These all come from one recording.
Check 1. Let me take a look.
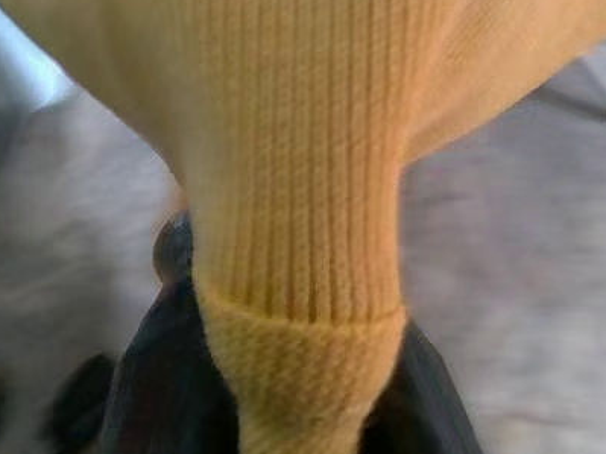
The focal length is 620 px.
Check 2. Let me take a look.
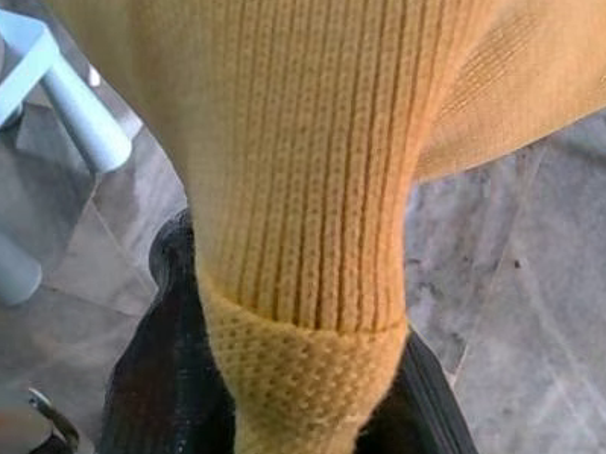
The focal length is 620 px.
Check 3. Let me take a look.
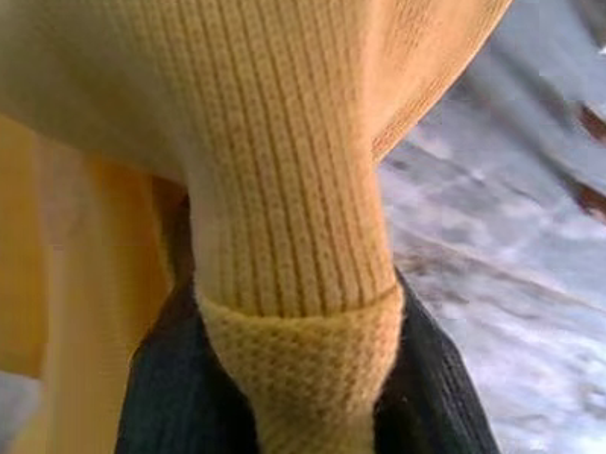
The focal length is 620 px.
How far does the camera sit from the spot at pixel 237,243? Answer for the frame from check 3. Approximately 5.8 centimeters
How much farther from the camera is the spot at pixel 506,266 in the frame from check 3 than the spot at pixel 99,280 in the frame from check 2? 31.2 centimeters
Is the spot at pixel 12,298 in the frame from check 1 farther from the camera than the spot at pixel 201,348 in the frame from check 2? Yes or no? Yes
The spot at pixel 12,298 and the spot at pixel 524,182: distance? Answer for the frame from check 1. Approximately 72.8 centimeters
